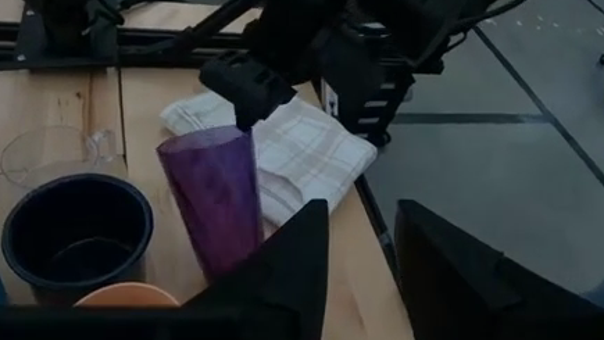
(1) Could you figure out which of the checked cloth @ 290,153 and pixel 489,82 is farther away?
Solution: pixel 489,82
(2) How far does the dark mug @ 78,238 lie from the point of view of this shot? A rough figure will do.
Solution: 41 centimetres
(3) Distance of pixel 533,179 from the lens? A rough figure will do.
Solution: 206 centimetres
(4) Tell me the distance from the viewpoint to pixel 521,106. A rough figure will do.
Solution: 246 centimetres
